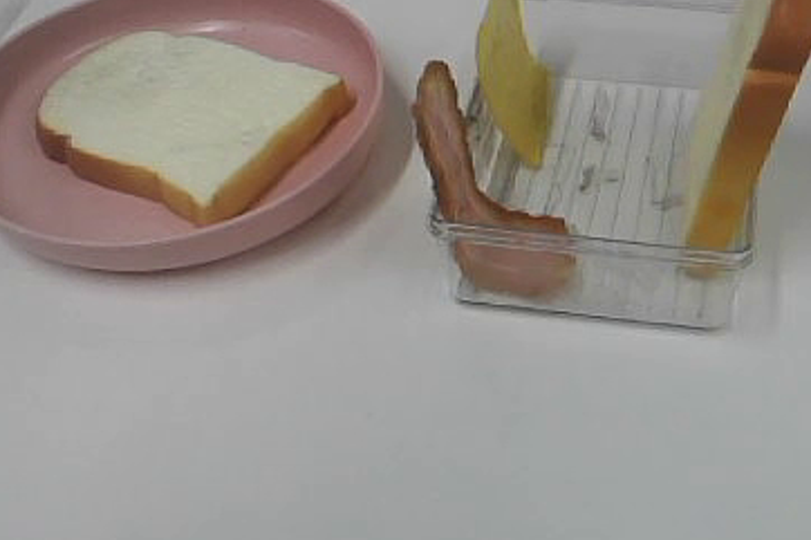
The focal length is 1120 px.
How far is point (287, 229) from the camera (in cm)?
50.5
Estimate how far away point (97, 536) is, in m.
0.415
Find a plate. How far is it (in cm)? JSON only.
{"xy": [70, 220], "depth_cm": 51.5}
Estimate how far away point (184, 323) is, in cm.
48.3
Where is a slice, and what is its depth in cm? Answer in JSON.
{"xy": [191, 122], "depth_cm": 52.8}
